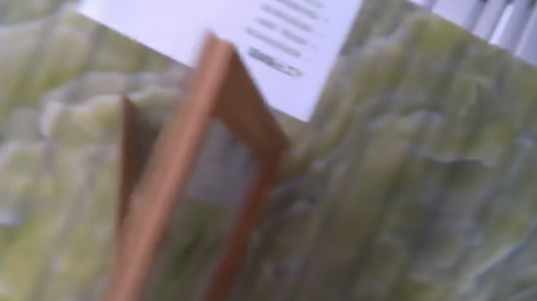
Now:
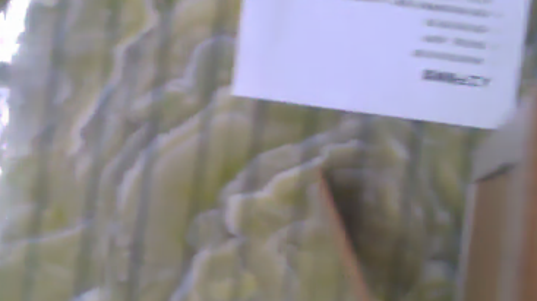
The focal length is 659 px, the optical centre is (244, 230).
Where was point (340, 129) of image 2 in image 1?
[166, 74]
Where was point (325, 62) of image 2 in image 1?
[169, 11]
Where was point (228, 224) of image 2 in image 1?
[42, 126]
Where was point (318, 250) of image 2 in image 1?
[115, 174]
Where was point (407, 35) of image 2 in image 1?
[245, 12]
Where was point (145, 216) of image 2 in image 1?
out of view
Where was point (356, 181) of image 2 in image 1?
[166, 124]
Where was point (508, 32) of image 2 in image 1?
[330, 38]
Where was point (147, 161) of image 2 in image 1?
out of view
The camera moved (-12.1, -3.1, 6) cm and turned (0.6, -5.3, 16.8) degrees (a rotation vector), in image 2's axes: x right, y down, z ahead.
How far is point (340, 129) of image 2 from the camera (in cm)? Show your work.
Match in image 1: (166, 74)
Lens distortion: small
Without the rotation = (166, 74) rotated by (-0.6, 5.3, -16.8) degrees = (186, 103)
Disparity in x = 186 - 340 = -154 px
Pixels from centre = 186 - 244 = -58 px
Depth = (focal length * move right - pixels from centre * move ahead) / disparity = (659 * (-12.1) - (-58) * 6) / (-154) = (-7973.9 - (-348)) / (-154) = -7625.9 / (-154) = 49.5 cm
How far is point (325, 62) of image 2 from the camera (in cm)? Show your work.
Match in image 1: (169, 11)
Lens distortion: small
Without the rotation = (169, 11) rotated by (-0.6, 5.3, -16.8) degrees = (171, 43)
Disparity in x = 171 - 325 = -154 px
Pixels from centre = 171 - 244 = -73 px
Depth = (focal length * move right - pixels from centre * move ahead) / disparity = (659 * (-12.1) - (-73) * 6) / (-154) = (-7973.9 - (-438)) / (-154) = -7535.9 / (-154) = 48.9 cm
